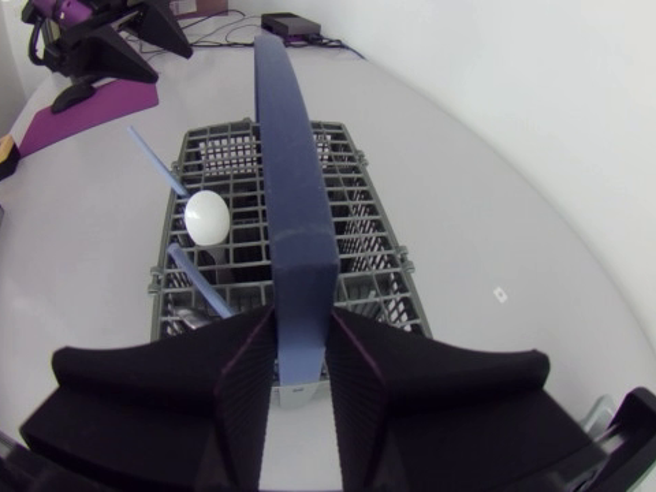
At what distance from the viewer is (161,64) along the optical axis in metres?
0.64

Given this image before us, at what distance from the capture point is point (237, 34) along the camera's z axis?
826 millimetres

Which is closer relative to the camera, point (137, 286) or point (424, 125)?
point (137, 286)

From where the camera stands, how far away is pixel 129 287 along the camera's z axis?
10.75 inches

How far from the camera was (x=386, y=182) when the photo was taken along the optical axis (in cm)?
42.3

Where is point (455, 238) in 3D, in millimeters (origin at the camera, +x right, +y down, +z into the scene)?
(164, -8, 376)

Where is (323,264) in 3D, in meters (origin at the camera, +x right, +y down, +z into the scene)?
(-0.001, 0.004, 0.073)

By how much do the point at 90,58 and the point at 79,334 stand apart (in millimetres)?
263

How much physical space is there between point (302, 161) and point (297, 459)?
23.0 centimetres

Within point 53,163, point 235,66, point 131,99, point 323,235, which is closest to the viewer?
point 323,235

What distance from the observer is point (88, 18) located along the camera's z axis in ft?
0.49

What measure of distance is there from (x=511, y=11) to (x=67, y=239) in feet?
2.60

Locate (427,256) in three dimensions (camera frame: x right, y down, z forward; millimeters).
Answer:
(116, 13, 352)

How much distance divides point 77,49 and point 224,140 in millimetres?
160

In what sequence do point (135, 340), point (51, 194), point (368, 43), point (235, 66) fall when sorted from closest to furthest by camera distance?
point (135, 340) < point (51, 194) < point (235, 66) < point (368, 43)

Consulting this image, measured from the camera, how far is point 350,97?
1.895 feet

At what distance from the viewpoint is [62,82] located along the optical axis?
23.02 inches

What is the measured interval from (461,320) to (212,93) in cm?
58.0

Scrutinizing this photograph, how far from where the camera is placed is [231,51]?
2.340 ft

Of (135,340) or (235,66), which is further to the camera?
(235,66)

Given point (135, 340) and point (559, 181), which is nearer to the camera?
point (135, 340)

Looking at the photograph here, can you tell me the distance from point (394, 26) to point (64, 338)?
890 mm

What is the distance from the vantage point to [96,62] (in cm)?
17.5
